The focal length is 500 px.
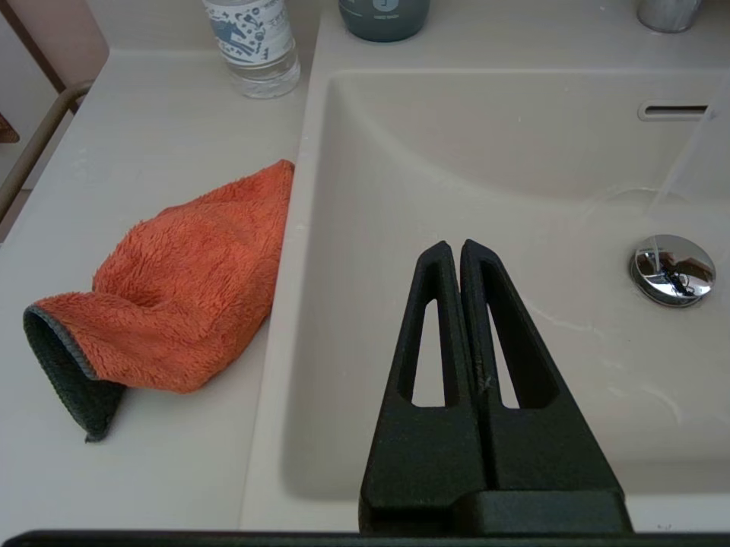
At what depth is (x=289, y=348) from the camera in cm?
27.1

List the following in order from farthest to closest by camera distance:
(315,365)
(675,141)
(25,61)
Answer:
(25,61), (675,141), (315,365)

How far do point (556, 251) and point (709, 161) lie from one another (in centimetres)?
19.5

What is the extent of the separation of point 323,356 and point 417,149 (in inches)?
10.19

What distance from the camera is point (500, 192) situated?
464 millimetres

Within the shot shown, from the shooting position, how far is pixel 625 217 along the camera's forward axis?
17.15 inches

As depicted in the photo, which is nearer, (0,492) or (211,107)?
(0,492)

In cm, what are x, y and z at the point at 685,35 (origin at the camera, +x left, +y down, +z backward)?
(-30.2, -22.5, -43.3)

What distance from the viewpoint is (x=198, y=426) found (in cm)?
34.3

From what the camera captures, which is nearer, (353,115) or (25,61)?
(353,115)

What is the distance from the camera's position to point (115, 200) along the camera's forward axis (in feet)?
1.568

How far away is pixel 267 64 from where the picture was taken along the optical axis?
1.647ft

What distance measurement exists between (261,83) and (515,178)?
278 millimetres

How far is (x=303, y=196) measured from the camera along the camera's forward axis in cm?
34.0

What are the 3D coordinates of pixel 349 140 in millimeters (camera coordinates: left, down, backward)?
(12, -116, -434)

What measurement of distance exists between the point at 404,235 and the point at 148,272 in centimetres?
20.2

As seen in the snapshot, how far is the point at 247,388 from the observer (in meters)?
0.353

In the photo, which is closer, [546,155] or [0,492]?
[0,492]

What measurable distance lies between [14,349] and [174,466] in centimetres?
17.2

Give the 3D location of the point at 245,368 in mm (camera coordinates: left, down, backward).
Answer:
(85, 69, -361)

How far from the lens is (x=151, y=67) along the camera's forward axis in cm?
58.9

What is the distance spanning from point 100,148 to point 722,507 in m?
0.580

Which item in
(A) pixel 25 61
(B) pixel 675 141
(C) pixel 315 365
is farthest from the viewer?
(A) pixel 25 61
